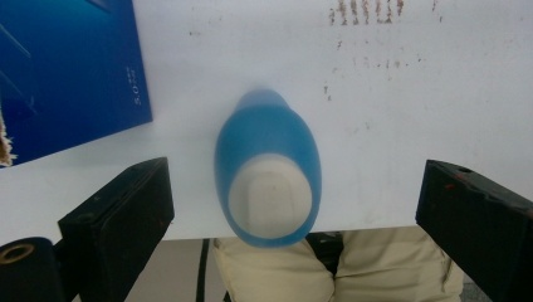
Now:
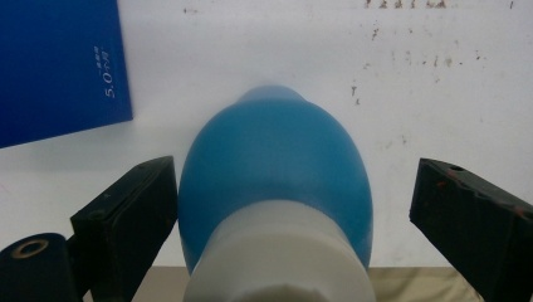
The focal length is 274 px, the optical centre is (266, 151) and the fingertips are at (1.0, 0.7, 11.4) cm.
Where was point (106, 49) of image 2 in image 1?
[133, 68]
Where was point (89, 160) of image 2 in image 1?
[118, 156]
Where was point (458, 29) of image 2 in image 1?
[402, 39]
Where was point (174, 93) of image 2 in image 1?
[185, 98]
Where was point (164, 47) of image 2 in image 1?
[175, 62]
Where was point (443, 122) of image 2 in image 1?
[396, 111]
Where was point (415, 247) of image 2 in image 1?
[383, 211]
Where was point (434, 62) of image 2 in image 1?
[386, 64]
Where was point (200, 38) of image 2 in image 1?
[203, 54]
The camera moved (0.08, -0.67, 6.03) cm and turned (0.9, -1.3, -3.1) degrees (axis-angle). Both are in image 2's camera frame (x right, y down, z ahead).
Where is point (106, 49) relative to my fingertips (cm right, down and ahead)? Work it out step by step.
Match in image 1: (133, 68)
Lens distortion: small
With the camera's turn undone = (133, 68) rotated by (-0.9, 1.3, 3.1) degrees = (146, 67)
Disparity in x = 146 - 106 = 40 px
Pixels from centre = 146 - 266 = -120 px
Depth = (focal length * move right - pixels from centre * move ahead) / disparity = (274 * 0.08 - (-120) * 6.03) / 40 = (21.92 - (-723.6)) / 40 = 745.52 / 40 = 18.6 cm
Right of the camera: about -11.0 cm
Down from the camera: about -7.0 cm
From the fingertips = (right, down, depth) - fingertips = (-11.0, -7.0, 18.6) - (1.0, 0.7, 11.4) = (-12.0, -7.7, 7.2) cm
Between the fingers? no
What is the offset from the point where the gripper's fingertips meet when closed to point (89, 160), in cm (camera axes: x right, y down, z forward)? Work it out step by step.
Match in image 1: (118, 156)
Lens distortion: small
With the camera's turn undone = (118, 156) rotated by (-0.9, 1.3, 3.1) degrees = (126, 152)
Disparity in x = 126 - 89 = 37 px
Pixels from centre = 126 - 266 = -140 px
Depth = (focal length * move right - pixels from centre * move ahead) / disparity = (274 * 0.08 - (-140) * 6.03) / 37 = (21.92 - (-844.2)) / 37 = 866.12 / 37 = 23.4 cm
Right of the camera: about -15.3 cm
Down from the camera: about 0.8 cm
From the fingertips = (right, down, depth) - fingertips = (-15.3, 0.8, 23.4) - (1.0, 0.7, 11.4) = (-16.3, 0.1, 12.0) cm
Between the fingers? no
